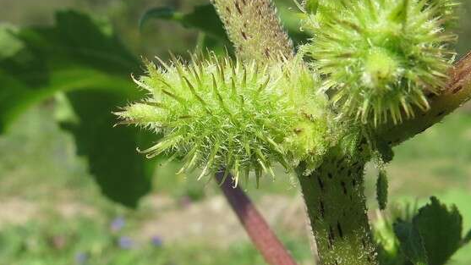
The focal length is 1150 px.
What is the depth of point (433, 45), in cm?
11.3
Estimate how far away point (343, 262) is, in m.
0.124
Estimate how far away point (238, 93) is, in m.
0.118
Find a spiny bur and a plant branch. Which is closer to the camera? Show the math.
Spiny bur: at (234, 115), depth ≈ 11.8 cm
Plant branch: at (277, 257), depth ≈ 14.5 cm
Compare the depths: 11.8 < 14.5
Closer to the camera: spiny bur
